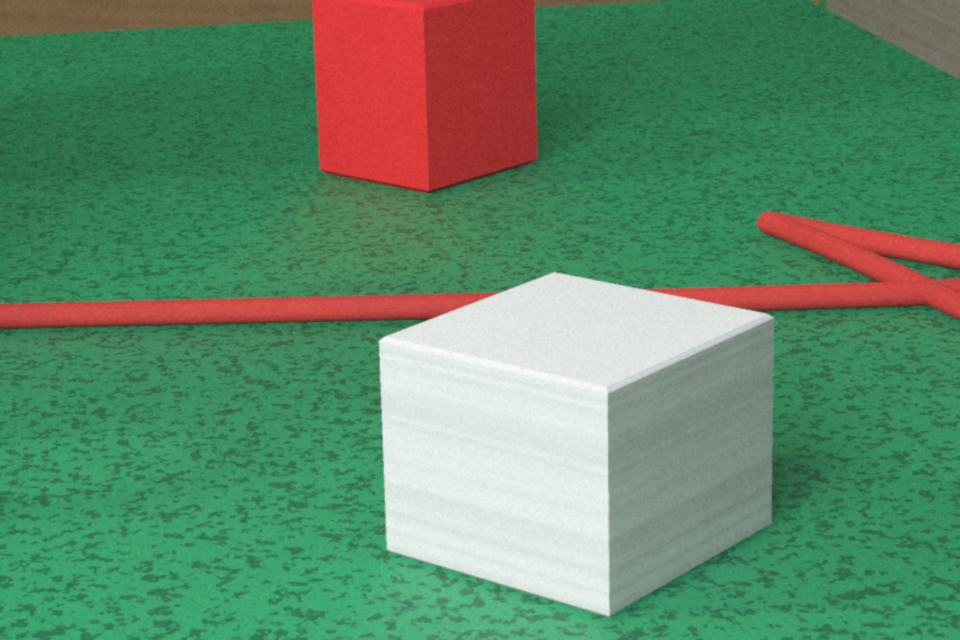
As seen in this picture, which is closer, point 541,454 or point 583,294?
point 541,454

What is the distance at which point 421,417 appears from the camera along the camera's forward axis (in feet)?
1.16

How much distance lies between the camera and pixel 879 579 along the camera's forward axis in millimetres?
353

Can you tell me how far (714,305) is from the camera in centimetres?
36.8

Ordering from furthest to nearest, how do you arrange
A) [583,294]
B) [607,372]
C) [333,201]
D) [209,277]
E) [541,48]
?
[541,48] > [333,201] > [209,277] > [583,294] > [607,372]

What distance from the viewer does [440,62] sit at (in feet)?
1.88

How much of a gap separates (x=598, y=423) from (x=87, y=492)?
0.336 ft

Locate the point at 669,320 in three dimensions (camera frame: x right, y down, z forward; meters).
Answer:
(0.028, 0.000, 0.361)

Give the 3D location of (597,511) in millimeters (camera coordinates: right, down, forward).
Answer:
(17, 27, 338)

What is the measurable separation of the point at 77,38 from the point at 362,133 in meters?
0.23

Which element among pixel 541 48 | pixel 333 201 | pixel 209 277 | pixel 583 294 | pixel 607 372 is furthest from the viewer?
pixel 541 48

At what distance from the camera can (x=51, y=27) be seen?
1521mm

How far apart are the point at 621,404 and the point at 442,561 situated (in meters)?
0.04

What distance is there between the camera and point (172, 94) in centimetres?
70.2

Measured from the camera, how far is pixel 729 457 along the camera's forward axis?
1.180 feet

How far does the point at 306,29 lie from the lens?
0.80m

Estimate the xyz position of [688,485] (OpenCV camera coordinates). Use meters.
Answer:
(0.031, 0.024, 0.352)

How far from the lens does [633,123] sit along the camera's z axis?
65.0cm

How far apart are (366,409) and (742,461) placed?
3.58 inches

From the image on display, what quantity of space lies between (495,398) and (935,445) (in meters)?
0.10

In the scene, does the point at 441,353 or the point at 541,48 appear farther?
the point at 541,48

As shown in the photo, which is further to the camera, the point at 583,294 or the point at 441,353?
the point at 583,294

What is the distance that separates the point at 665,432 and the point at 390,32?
0.25m
